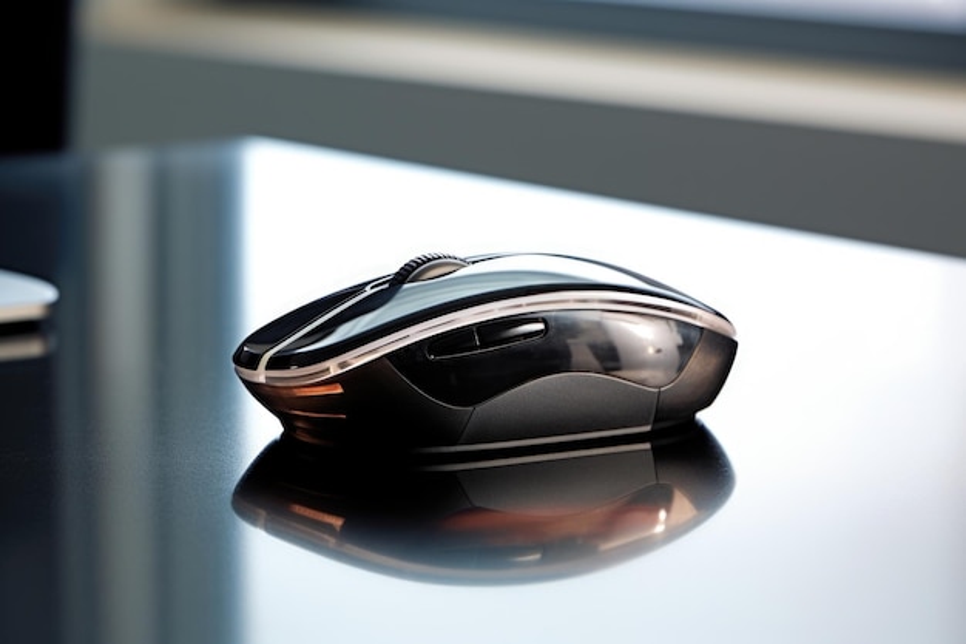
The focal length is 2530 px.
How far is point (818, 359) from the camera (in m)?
0.584
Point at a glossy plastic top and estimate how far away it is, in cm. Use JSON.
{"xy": [440, 297], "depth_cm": 50.3}
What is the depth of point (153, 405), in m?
0.540
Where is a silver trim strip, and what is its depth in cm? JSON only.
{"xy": [476, 318], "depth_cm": 49.9}
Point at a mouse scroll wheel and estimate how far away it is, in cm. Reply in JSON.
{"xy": [426, 267], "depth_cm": 52.0}
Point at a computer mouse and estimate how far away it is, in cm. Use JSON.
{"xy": [488, 355], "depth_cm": 49.8}
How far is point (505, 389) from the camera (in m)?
0.498
